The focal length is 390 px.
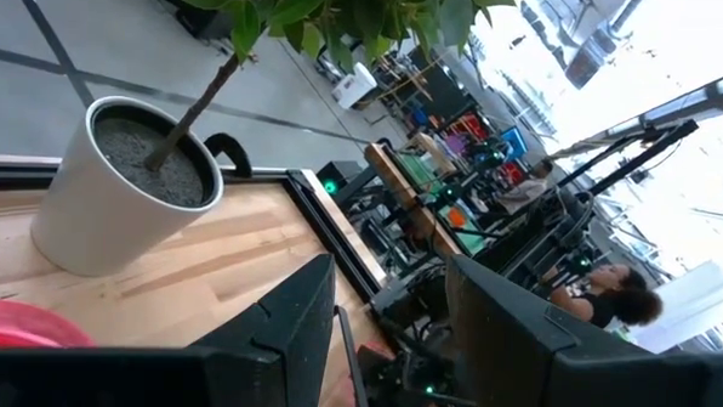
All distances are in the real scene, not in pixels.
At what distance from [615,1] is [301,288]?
486.2 centimetres

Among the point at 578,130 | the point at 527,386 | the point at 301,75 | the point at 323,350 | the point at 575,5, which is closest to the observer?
the point at 527,386

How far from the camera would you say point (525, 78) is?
4738 mm

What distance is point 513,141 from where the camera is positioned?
10.660 ft

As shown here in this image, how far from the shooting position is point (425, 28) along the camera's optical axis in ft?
0.819

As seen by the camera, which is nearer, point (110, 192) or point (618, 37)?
point (110, 192)

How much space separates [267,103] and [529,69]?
313.7 cm

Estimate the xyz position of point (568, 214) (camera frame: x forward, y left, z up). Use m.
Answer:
(0.582, -0.307, -0.016)

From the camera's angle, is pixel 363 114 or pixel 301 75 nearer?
pixel 301 75

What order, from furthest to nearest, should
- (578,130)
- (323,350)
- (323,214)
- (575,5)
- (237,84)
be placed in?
(578,130) > (575,5) > (237,84) > (323,214) > (323,350)

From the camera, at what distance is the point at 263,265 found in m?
0.612

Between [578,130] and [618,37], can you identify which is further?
[578,130]

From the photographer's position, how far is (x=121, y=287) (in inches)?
15.78

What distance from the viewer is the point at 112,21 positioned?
2.630 m

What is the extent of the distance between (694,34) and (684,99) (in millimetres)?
1313

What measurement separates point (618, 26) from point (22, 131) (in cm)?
476.8

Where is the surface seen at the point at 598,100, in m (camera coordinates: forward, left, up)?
(4.472, -2.711, 1.180)

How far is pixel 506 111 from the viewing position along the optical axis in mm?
4875

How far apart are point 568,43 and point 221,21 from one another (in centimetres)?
370.8

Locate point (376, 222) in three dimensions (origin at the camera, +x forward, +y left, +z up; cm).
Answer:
(278.8, -10.5, -13.8)

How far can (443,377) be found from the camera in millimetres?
469

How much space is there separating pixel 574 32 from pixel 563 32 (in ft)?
0.393

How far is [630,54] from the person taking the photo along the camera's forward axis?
389.2cm
